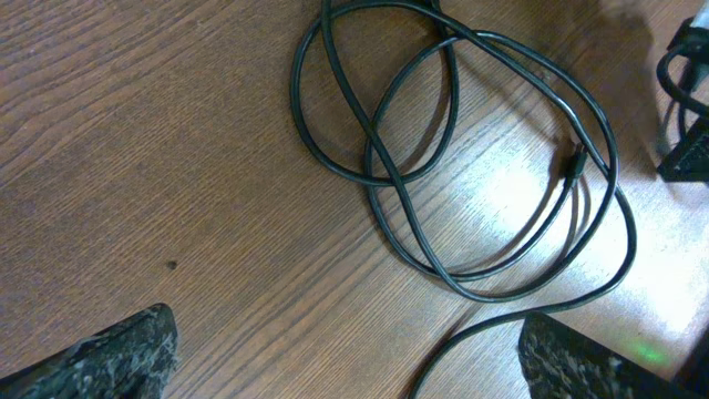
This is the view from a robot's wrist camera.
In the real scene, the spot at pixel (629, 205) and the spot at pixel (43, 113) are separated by 0.41 metres, point to point.
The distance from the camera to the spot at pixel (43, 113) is 0.17 metres.
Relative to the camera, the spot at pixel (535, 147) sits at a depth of 0.27 metres.
